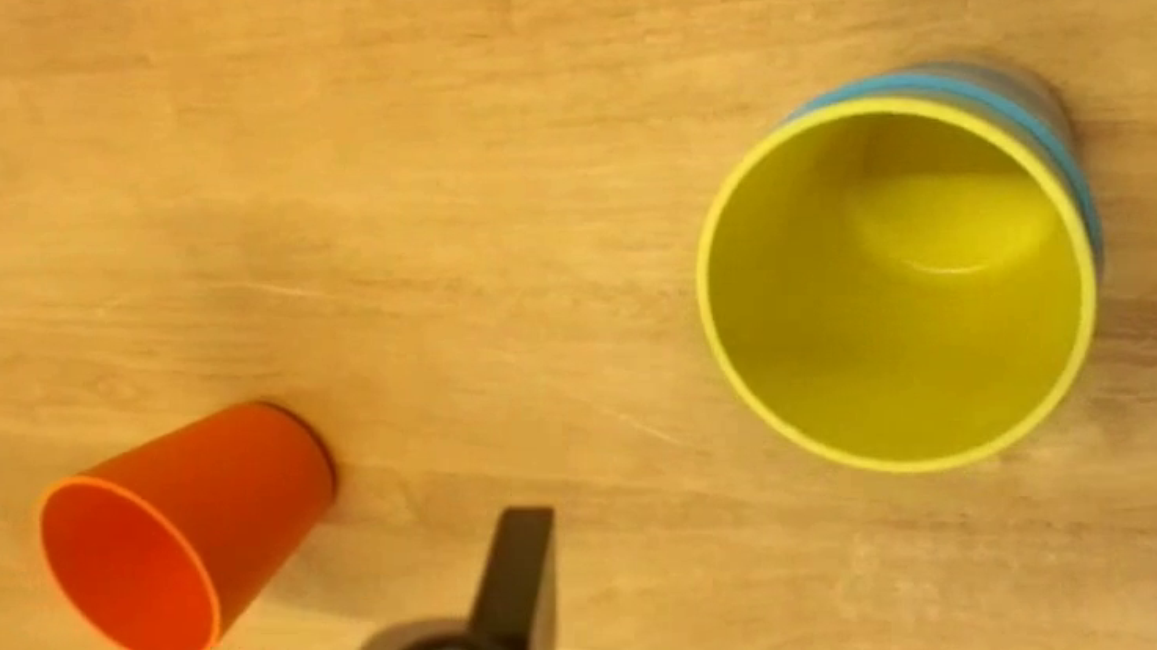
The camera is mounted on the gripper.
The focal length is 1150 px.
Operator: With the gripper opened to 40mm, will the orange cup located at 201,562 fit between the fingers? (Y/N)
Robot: N
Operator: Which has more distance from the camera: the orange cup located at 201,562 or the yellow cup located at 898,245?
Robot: The orange cup
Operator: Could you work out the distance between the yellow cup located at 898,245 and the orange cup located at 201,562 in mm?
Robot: 241mm
